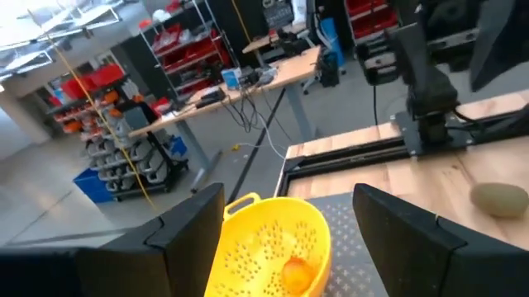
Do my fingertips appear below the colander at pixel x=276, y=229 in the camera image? No.
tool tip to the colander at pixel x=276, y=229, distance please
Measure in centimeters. 23.5 centimeters, roughly.
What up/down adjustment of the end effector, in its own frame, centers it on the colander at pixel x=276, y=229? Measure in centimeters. Move the gripper 15.0 centimeters down.
